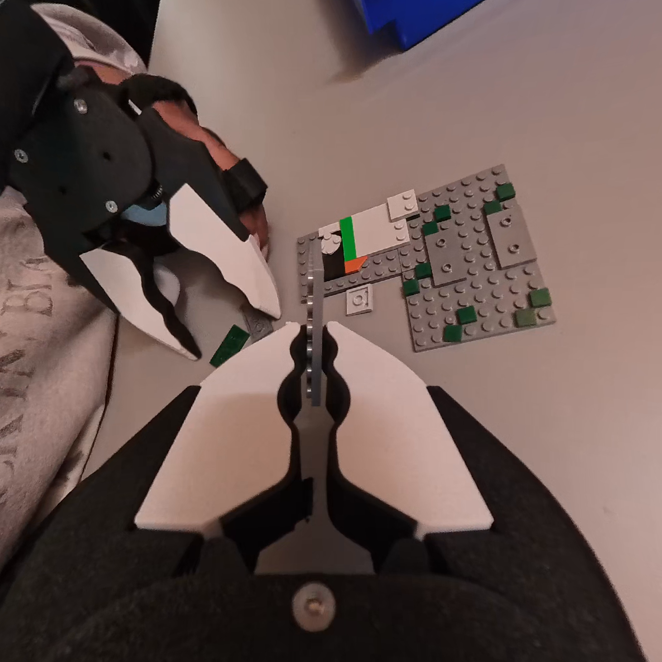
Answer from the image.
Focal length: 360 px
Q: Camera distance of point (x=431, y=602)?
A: I'd say 4.8 cm.
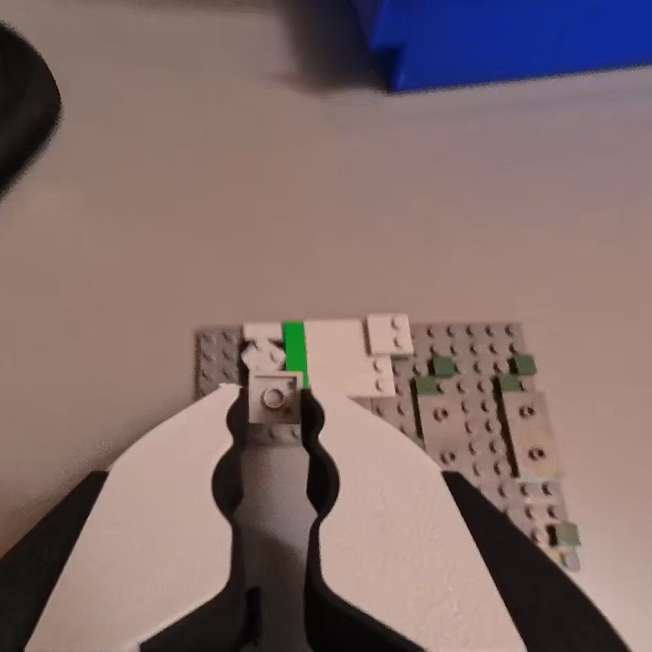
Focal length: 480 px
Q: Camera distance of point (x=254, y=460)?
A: I'd say 16.7 cm.
